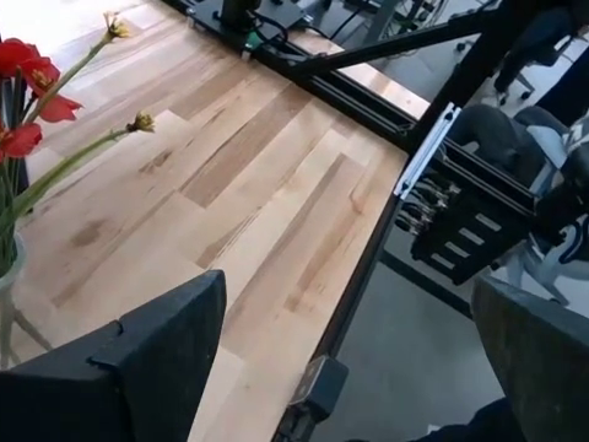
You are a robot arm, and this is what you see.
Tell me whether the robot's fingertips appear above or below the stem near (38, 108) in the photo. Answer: Below
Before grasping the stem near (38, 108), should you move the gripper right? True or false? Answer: False
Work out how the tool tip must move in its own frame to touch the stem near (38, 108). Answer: Left by 12.9 centimeters, up by 4.4 centimeters, forward by 7.6 centimeters
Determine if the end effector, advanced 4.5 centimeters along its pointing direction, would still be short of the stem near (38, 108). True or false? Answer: True
